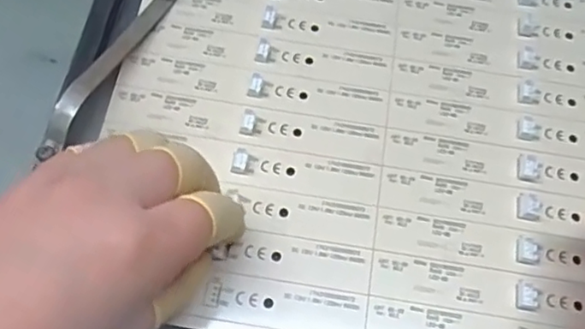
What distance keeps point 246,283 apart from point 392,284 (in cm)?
6.2

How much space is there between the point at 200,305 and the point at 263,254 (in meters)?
0.034

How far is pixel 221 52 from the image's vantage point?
1.012 ft

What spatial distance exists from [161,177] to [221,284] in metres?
0.070

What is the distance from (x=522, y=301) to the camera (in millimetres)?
266

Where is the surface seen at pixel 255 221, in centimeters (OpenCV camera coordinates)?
(-1.6, 2.5, 27.5)

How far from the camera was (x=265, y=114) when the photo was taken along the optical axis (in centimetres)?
29.5

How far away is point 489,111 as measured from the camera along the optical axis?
0.993 ft

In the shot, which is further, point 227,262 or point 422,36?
point 422,36

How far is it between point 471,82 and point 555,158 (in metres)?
0.054

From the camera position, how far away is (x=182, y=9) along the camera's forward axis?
0.317 m

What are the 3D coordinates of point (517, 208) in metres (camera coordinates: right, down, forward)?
(0.102, 0.020, 0.282)

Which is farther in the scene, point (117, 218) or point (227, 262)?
point (227, 262)

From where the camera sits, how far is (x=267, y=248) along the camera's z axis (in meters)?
0.271

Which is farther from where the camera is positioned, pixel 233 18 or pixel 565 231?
pixel 233 18

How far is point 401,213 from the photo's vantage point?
0.280m

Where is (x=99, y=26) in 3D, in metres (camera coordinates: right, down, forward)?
(-0.094, -0.067, 0.304)

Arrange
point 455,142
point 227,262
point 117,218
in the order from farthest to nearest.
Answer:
point 455,142
point 227,262
point 117,218

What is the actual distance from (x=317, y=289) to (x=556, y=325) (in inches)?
4.00

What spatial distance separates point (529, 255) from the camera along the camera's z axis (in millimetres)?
272

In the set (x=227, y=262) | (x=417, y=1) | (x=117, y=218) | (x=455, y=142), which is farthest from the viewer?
(x=417, y=1)

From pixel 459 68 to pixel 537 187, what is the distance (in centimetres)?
6.9

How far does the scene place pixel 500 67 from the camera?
1.027ft
